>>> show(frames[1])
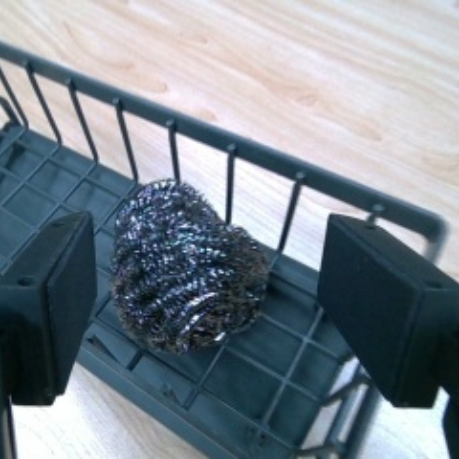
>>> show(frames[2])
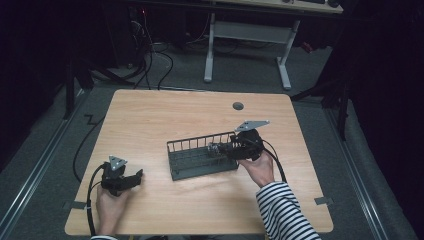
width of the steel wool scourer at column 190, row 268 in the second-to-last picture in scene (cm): 6.0
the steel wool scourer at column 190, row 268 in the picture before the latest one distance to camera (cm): 13.4
